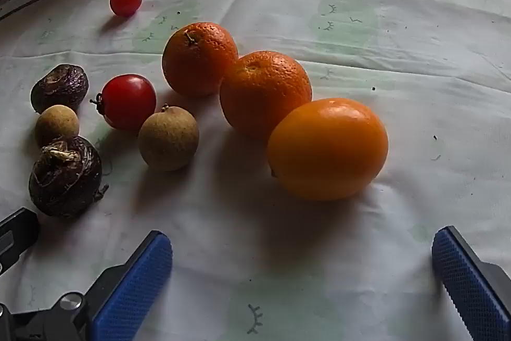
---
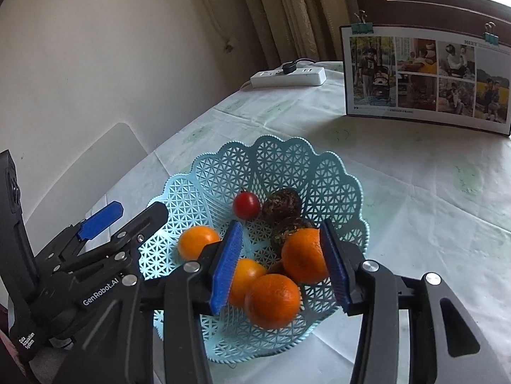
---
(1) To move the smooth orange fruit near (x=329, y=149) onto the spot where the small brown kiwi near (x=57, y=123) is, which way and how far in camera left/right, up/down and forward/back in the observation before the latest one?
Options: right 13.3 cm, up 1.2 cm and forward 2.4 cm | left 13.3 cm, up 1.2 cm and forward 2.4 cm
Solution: left 13.3 cm, up 1.2 cm and forward 2.4 cm
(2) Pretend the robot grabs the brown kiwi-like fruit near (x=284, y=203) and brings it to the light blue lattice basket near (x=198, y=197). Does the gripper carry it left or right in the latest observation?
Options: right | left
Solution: left
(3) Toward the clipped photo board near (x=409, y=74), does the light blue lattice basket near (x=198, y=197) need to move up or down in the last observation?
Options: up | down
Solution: up
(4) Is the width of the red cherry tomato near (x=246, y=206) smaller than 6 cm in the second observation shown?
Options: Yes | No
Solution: Yes
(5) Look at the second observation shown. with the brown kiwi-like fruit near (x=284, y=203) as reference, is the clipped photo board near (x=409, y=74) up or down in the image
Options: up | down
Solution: up
